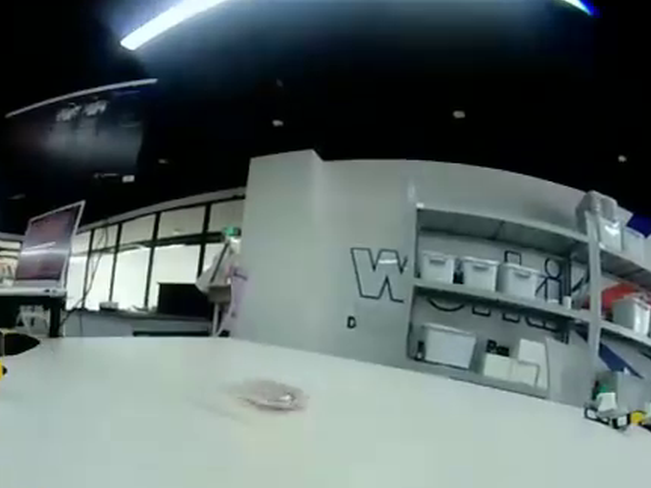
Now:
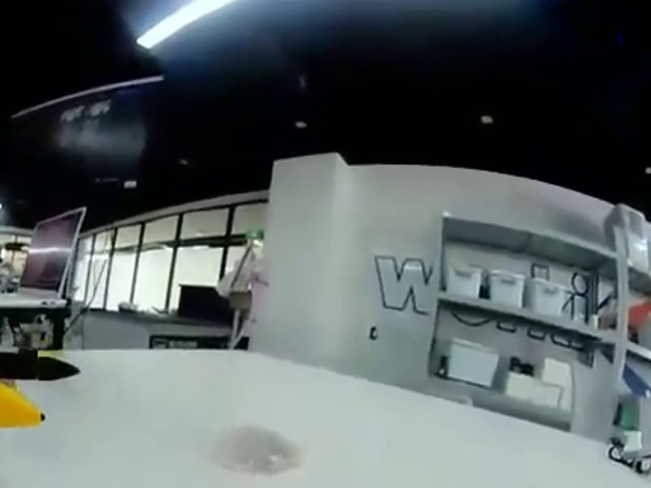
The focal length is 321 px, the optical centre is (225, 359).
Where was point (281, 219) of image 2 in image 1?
[258, 215]
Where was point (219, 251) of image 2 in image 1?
[197, 249]
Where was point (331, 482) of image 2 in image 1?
[333, 420]
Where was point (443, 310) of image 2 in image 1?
[419, 297]
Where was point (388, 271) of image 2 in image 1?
[364, 261]
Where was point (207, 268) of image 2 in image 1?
[185, 265]
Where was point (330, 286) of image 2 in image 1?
[307, 278]
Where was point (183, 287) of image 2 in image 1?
[161, 285]
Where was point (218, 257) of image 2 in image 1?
[195, 255]
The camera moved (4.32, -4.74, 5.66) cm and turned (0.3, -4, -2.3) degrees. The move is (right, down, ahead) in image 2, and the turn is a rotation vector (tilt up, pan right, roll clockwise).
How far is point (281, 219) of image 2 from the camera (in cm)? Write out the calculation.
Same point in image 1: (258, 215)
Lens distortion: too large to triangulate
Estimated depth ≈ 311.7 cm
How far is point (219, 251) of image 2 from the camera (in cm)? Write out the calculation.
Same point in image 1: (197, 249)
Lens distortion: small
Corrected for the turn = (197, 249) rotated by (-0.3, 4, 2.3) degrees = (224, 251)
Disparity in x = 224 - 219 = 5 px, too small to triangulate
Estimated depth ≈ 452.4 cm
